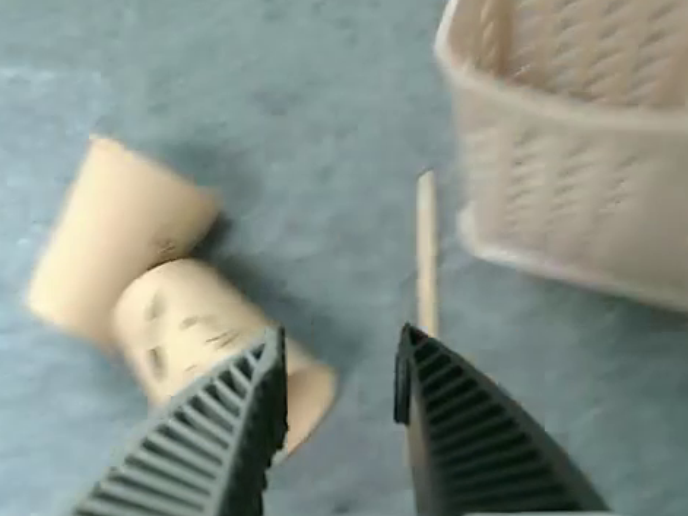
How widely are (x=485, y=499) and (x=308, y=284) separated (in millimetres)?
224

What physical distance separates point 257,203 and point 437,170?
0.09 metres

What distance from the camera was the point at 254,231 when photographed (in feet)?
1.05

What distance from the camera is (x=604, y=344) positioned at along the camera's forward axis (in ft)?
0.91

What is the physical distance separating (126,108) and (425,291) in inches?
7.25

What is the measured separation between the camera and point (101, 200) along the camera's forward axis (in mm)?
282

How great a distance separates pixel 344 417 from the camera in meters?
0.29

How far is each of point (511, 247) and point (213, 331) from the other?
129 millimetres

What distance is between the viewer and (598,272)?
0.28m

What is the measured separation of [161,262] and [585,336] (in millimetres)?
183

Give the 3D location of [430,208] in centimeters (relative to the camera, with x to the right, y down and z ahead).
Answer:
(4.0, -2.3, 30.5)

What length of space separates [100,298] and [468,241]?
0.16 m

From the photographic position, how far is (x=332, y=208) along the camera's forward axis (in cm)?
31.5

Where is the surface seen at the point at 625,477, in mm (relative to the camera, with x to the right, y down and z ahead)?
(110, 85, 265)

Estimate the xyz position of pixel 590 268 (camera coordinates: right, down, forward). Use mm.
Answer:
(103, 4, 280)

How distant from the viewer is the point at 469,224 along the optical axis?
29.8cm

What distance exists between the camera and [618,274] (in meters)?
0.27

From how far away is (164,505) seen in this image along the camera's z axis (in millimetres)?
84
